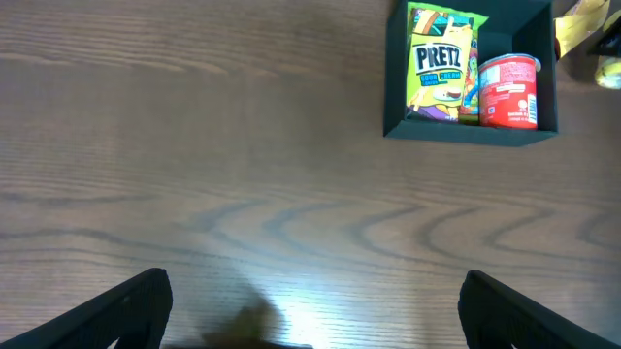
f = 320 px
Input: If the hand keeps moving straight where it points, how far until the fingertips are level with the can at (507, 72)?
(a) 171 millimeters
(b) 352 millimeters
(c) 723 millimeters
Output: b
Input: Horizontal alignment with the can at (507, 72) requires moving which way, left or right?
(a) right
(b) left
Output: a
